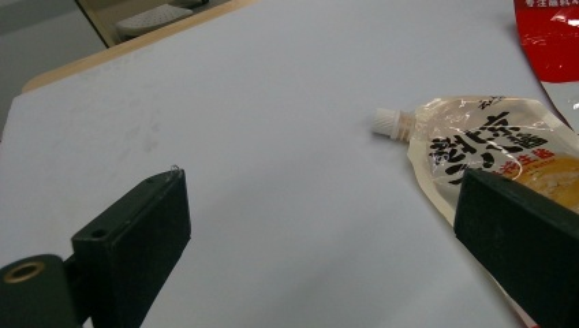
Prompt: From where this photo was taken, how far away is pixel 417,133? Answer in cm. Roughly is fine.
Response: 20 centimeters or so.

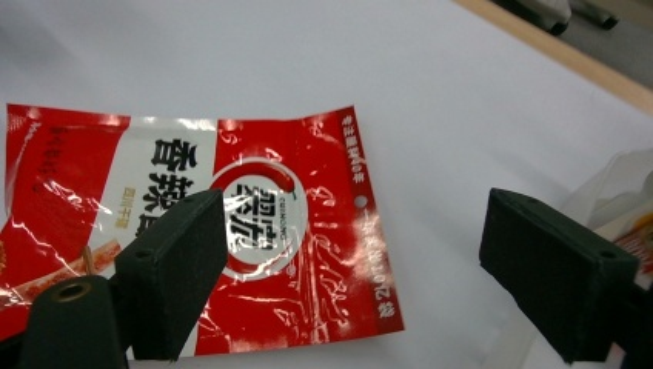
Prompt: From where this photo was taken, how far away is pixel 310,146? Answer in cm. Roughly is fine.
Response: 24 centimeters or so.

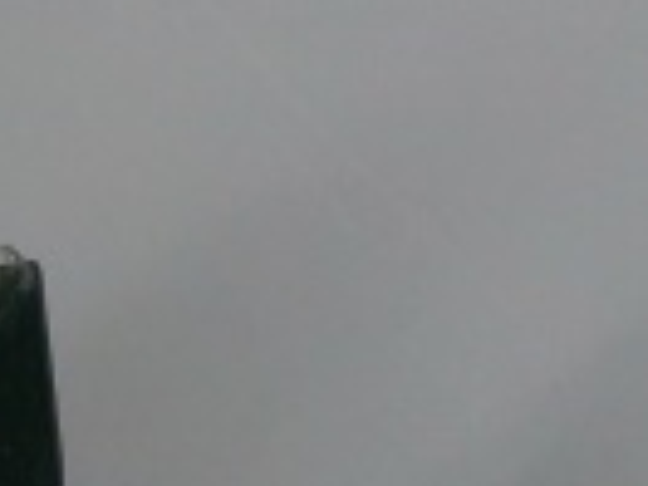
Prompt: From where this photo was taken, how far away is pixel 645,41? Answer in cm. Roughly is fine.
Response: 22 centimeters or so.

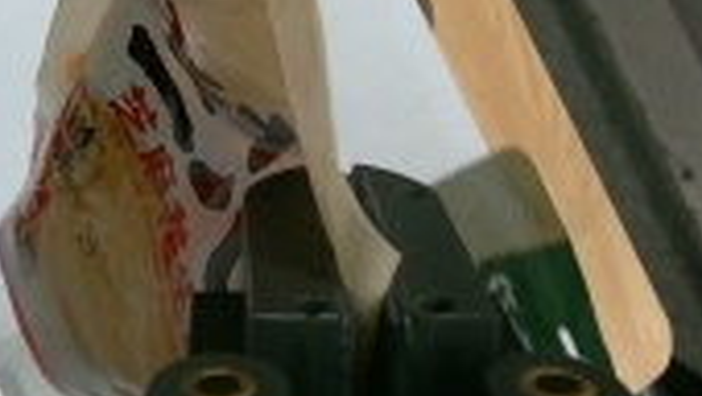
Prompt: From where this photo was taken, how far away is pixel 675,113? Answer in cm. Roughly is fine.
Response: 155 centimeters or so.

